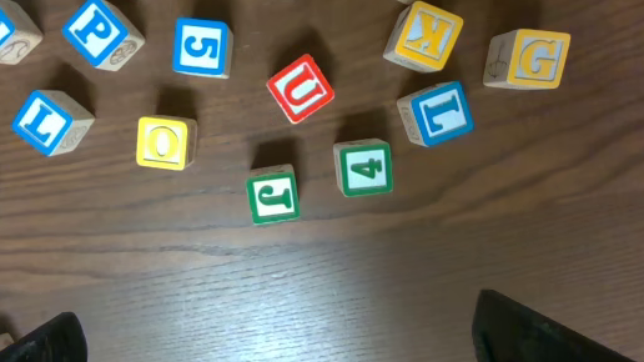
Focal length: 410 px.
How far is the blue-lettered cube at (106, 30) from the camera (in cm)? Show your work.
True span ≈ 3.3 cm
Endpoints: (82, 55), (122, 15)
Apparent span = √((122 - 82)² + (55 - 15)²) = 57 px
Distance = focal length · true span / apparent span = 410 · 3.3 / 57 = 23.7 cm
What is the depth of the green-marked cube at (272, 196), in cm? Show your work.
True span ≈ 3.4 cm
Endpoints: (268, 167), (276, 221)
Apparent span = √((276 - 268)² + (221 - 167)²) = 55 px
Distance = focal length · true span / apparent span = 410 · 3.4 / 55 = 25.3 cm
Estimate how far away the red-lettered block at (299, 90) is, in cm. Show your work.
True span ≈ 3.0 cm
Endpoints: (278, 104), (322, 75)
Apparent span = √((322 - 278)² + (104 - 75)²) = 53 px
Distance = focal length · true span / apparent span = 410 · 3.0 / 53 = 23.2 cm
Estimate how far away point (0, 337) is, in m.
0.31
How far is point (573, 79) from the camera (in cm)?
25.7
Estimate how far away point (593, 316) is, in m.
0.29
